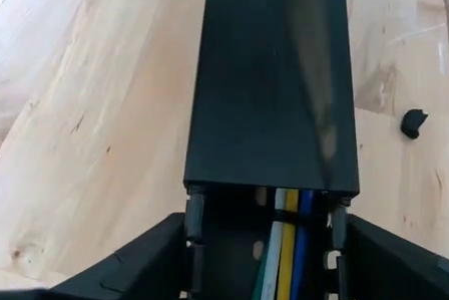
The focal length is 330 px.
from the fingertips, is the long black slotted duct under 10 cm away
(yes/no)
yes
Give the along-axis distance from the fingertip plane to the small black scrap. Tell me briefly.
Estimated 5 cm.
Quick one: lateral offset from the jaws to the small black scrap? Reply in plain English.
7 cm to the right to line up with the small black scrap.
